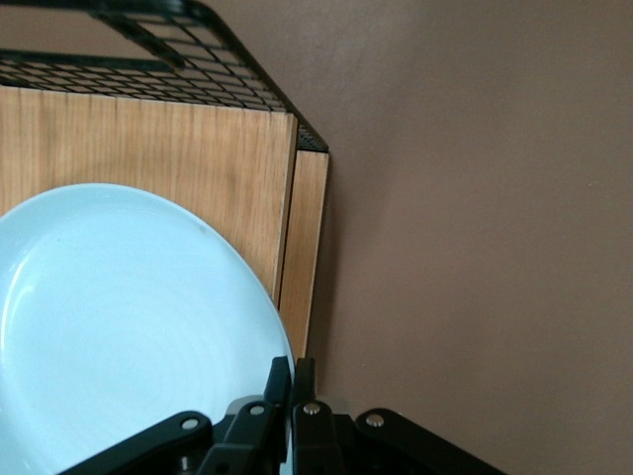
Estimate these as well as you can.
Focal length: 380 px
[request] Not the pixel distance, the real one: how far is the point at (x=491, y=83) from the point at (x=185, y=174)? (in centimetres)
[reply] About 25.5 cm.
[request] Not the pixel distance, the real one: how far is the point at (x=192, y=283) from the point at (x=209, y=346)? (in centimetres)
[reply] About 3.1 cm.
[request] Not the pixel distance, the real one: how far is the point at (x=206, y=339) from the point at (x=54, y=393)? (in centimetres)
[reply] About 8.5 cm.
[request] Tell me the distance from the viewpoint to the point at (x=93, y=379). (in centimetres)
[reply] About 18.4 cm.
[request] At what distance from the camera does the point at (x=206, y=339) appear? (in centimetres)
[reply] About 17.6 cm.
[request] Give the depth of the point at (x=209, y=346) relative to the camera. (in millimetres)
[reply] About 176 mm.
